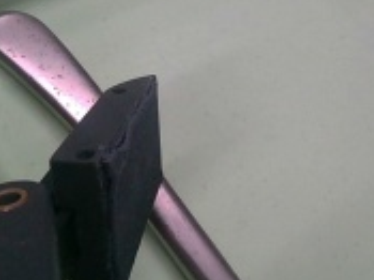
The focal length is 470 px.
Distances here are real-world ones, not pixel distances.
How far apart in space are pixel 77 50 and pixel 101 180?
0.291 feet

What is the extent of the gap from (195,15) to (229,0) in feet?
0.059

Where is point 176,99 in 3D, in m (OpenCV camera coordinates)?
(-0.003, -0.014, 0.156)

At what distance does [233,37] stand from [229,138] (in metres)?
0.042

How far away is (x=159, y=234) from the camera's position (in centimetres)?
13.4

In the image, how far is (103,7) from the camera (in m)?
0.160

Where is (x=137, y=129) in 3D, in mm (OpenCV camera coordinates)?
(-9, -2, 87)

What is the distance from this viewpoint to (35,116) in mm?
139

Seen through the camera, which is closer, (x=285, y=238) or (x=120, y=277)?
(x=120, y=277)

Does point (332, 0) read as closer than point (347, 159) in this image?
No

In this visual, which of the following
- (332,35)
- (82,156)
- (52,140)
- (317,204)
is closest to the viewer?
(82,156)

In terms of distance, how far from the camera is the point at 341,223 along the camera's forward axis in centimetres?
15.8

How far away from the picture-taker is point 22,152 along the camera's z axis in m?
0.133

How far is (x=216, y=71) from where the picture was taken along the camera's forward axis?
0.165m

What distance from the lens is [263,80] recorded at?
0.170m

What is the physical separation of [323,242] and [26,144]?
0.097 m

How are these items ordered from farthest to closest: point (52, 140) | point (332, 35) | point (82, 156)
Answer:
1. point (332, 35)
2. point (52, 140)
3. point (82, 156)

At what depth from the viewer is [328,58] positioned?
7.30 inches

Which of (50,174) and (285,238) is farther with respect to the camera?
(285,238)

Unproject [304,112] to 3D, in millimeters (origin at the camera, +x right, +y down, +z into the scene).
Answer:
(44, -10, 171)

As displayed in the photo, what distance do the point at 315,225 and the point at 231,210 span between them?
0.100ft

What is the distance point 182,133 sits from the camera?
0.498ft
